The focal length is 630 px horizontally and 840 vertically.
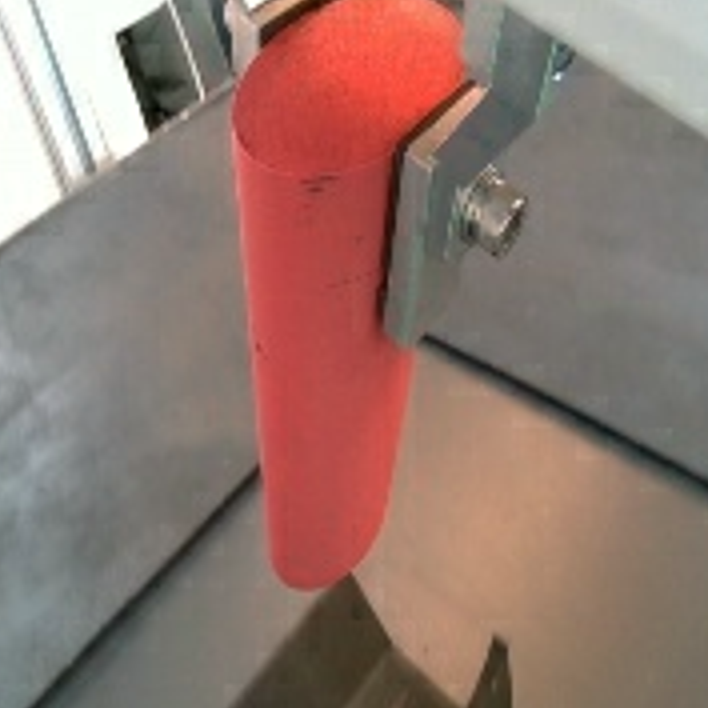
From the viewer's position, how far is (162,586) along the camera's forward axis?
40.5 cm

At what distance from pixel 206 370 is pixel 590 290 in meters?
0.266

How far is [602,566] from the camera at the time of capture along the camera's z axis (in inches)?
13.73

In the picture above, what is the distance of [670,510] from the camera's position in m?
0.363

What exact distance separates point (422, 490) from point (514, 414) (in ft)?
0.255

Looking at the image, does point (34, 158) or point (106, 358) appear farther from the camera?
point (34, 158)

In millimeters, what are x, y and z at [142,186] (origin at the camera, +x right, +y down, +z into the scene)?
(-162, -97, 471)

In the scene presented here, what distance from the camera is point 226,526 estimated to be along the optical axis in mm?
426

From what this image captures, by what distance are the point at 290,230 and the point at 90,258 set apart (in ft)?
1.185

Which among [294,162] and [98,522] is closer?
[294,162]

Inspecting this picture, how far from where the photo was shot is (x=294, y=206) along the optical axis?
0.125m

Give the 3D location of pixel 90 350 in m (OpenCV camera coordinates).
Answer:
(-0.183, -0.002, 0.423)

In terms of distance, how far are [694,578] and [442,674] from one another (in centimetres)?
13.6

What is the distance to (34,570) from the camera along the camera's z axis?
0.374 metres

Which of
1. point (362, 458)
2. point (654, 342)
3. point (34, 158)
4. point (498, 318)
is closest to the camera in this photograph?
point (362, 458)

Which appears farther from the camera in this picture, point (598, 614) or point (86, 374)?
point (86, 374)

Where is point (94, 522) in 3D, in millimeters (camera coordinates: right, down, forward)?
(-169, 82, 394)

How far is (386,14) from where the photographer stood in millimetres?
144

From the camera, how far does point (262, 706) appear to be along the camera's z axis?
302mm

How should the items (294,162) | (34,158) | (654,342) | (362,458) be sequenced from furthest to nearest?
1. (34,158)
2. (654,342)
3. (362,458)
4. (294,162)

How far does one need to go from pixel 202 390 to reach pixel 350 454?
0.293m

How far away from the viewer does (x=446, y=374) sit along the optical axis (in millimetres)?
474

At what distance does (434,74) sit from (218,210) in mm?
379
